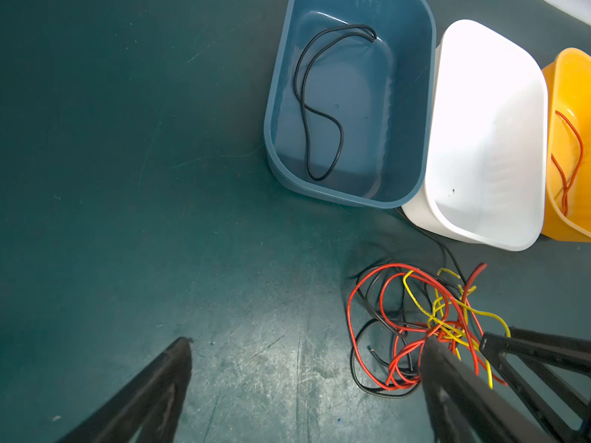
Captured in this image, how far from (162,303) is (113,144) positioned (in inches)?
5.86

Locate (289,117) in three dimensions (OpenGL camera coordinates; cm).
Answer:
(-0.7, 11.1, -28.0)

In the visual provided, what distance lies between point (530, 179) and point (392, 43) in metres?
0.23

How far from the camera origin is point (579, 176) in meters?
0.38

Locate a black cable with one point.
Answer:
(319, 116)

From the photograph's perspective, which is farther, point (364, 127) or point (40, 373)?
point (364, 127)

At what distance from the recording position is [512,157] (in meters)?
0.32

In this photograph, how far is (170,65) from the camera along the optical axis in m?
0.26

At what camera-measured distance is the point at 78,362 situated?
220 millimetres

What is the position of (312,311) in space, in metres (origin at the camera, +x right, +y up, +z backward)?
(0.018, -0.089, -0.269)

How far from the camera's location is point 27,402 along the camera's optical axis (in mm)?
210

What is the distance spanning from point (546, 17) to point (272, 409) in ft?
2.37

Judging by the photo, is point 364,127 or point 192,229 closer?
point 192,229

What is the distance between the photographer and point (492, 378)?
302mm

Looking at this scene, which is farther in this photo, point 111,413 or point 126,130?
point 126,130

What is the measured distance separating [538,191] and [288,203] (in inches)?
11.59

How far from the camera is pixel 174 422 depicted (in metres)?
0.09

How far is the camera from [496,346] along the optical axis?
0.18 metres
